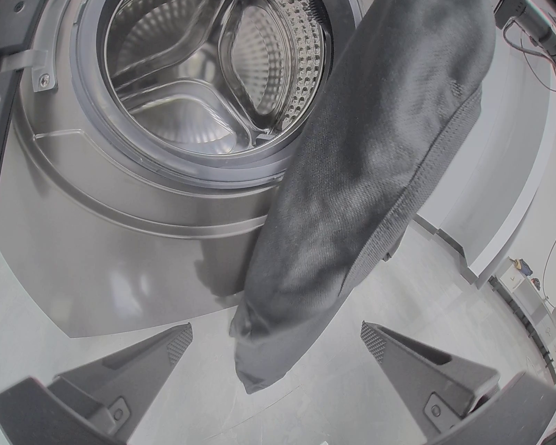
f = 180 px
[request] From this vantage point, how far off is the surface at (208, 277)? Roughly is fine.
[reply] Around 27 cm
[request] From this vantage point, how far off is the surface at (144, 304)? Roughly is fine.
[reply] Around 23 cm
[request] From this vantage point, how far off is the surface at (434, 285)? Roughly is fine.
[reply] Around 81 cm
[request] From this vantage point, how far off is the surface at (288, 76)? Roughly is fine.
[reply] Around 42 cm
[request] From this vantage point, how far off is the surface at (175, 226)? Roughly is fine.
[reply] Around 19 cm
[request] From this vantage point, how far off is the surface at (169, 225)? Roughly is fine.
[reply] Around 19 cm
